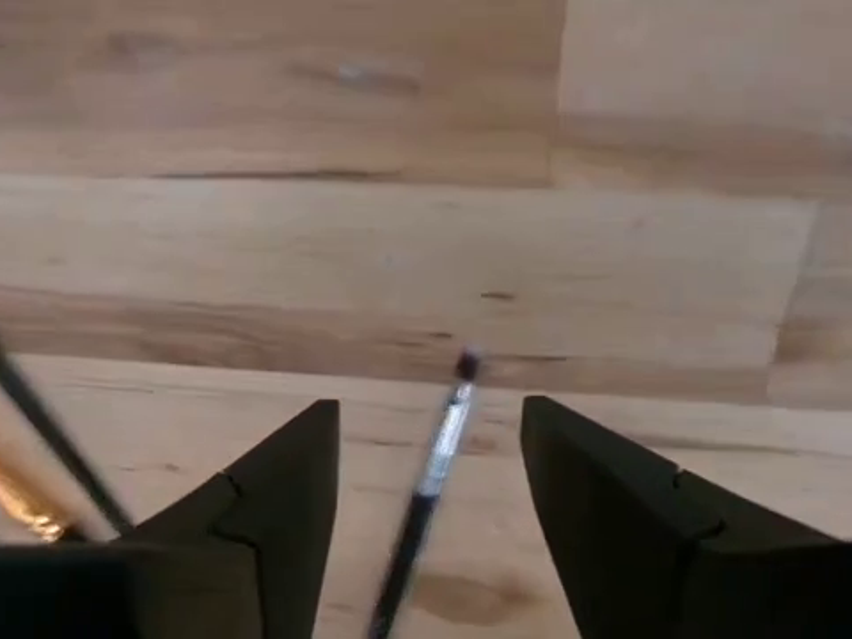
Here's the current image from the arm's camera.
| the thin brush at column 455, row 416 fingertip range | 2.5 cm |
